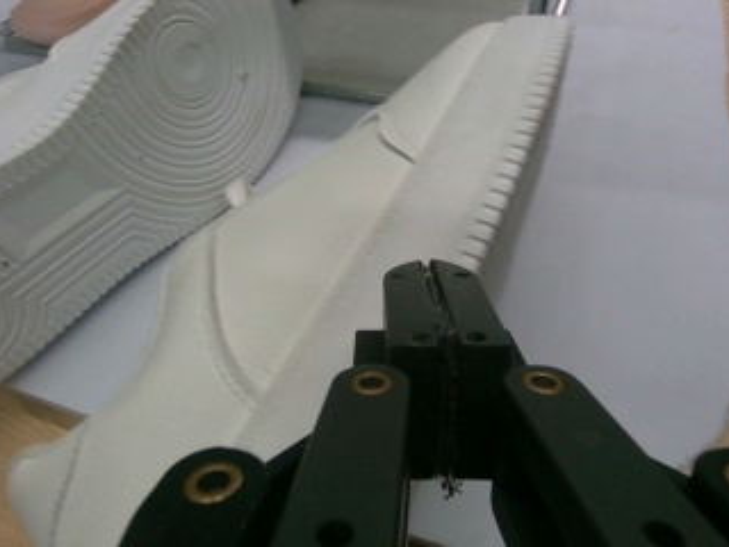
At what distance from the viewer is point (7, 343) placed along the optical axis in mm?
218

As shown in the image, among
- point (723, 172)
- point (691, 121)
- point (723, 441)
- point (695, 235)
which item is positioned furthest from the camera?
point (691, 121)

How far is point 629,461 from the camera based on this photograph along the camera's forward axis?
0.055 m

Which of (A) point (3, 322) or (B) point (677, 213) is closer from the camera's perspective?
(A) point (3, 322)

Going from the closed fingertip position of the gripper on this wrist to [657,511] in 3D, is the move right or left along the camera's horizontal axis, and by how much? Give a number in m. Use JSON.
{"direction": "right", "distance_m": 0.016}

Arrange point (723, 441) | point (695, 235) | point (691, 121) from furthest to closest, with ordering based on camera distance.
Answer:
1. point (691, 121)
2. point (695, 235)
3. point (723, 441)

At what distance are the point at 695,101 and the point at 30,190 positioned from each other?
0.362m

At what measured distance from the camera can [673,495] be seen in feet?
0.165

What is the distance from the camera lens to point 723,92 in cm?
30.0

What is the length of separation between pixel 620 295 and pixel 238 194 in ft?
0.671

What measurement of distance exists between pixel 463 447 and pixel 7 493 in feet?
0.632

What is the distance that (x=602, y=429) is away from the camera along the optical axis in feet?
0.198

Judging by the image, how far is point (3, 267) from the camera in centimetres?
20.7

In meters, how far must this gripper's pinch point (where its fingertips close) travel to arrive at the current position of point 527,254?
0.149

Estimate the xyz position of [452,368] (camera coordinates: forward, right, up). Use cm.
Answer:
(7.7, 1.4, -1.5)

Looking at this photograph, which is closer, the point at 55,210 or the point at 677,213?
the point at 55,210

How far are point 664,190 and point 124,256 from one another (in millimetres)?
281

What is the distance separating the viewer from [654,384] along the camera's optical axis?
19.6 centimetres

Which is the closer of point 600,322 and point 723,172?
point 600,322

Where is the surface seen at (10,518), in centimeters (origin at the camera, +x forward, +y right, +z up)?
(20.2, -14.1, -9.8)

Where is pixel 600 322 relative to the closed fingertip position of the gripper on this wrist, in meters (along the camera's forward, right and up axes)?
(0.104, 0.092, -0.015)

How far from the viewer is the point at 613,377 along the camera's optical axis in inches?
7.89

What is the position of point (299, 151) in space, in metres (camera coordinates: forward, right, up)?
(0.312, -0.040, 0.076)

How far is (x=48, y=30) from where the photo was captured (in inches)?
15.77

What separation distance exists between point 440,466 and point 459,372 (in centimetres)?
1.6

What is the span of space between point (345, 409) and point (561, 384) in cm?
3.1

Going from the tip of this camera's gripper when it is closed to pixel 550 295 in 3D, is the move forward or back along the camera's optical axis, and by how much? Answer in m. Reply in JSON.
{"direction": "forward", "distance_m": 0.116}
